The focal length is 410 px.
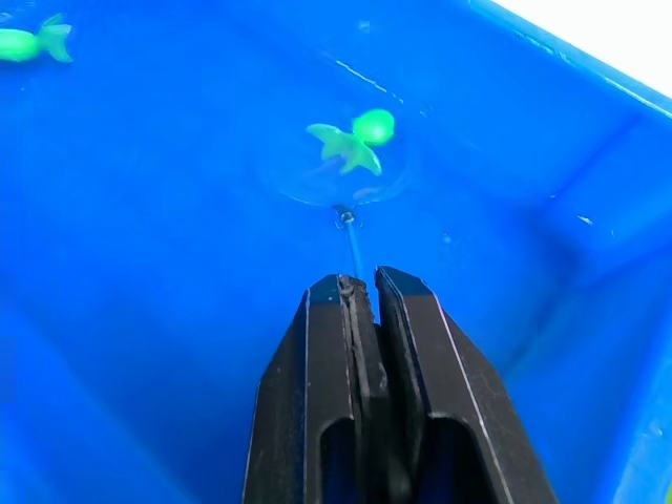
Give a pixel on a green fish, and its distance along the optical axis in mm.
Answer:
(357, 138), 174 mm

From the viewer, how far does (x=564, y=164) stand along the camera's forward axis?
15.0 centimetres

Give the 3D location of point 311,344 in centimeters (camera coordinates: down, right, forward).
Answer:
(1.6, -0.4, 6.6)

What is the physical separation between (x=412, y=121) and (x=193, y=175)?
0.312 feet

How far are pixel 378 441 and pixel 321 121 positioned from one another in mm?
146

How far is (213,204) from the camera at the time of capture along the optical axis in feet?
0.526

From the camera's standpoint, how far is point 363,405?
0.060 m

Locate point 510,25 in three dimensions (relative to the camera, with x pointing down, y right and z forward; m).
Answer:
(-0.072, 0.057, 0.132)

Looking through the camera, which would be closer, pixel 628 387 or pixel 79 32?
pixel 628 387

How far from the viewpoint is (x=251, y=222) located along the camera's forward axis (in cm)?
15.8

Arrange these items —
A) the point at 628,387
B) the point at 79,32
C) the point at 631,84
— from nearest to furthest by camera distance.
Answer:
the point at 628,387 < the point at 631,84 < the point at 79,32

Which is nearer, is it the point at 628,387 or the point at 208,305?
the point at 628,387

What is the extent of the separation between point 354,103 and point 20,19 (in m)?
0.158

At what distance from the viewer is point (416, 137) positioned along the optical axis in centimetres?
17.8

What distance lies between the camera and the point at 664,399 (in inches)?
3.30

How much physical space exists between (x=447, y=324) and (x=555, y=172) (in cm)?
11.3

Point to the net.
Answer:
(352,173)

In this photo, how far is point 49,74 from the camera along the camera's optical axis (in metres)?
0.181

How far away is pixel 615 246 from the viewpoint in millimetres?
147
